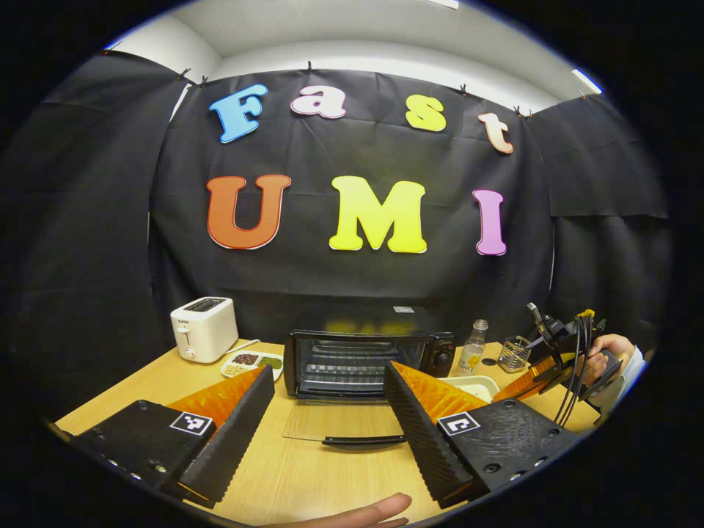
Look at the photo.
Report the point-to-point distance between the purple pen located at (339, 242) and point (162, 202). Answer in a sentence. I can't see the purple pen here.
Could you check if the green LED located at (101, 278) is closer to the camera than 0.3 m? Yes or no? I can't find the green LED in this picture.
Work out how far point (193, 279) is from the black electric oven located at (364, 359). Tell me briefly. Roughly 0.646 m in a straight line.
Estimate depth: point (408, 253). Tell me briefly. Roughly 0.785 m from the viewpoint.
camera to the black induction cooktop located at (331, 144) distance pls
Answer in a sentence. The camera can't see the black induction cooktop from here.
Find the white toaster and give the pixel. (202, 328)
